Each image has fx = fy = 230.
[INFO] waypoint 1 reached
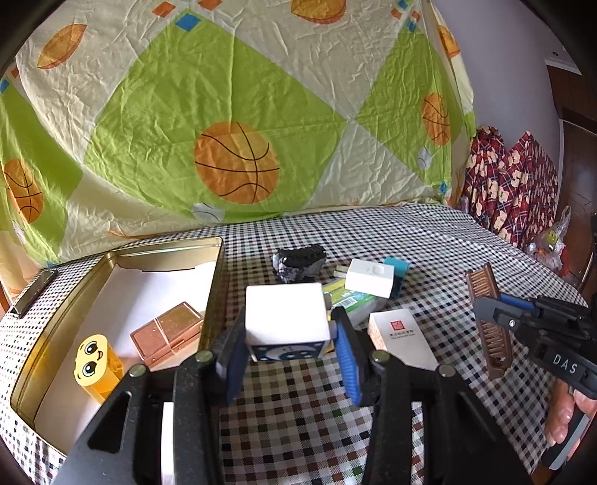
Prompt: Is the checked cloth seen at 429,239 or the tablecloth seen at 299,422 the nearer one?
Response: tablecloth

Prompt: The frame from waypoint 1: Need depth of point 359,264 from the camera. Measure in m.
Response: 0.230

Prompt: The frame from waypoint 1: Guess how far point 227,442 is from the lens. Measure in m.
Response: 0.113

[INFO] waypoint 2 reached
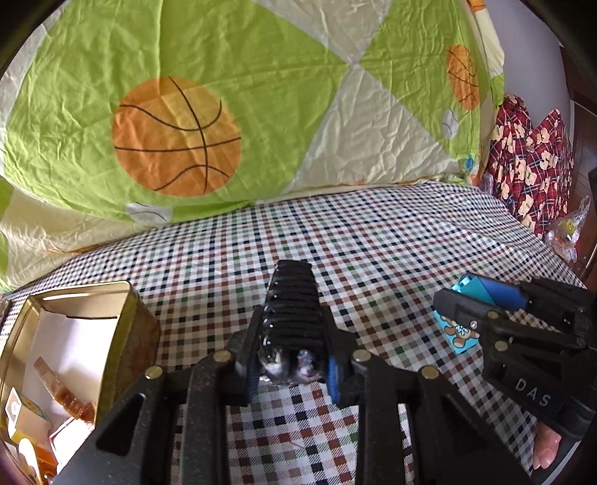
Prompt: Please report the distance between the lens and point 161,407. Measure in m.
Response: 0.052

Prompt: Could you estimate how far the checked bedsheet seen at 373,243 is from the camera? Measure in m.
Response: 0.253

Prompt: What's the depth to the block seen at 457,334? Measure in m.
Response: 0.116

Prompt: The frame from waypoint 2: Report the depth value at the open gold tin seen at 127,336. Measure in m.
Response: 0.117

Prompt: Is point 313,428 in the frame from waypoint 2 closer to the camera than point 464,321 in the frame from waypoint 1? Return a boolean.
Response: True

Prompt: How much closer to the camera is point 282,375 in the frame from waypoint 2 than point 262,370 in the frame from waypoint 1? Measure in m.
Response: 0.098

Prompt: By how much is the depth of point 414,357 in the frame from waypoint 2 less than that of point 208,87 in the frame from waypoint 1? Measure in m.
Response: 0.153

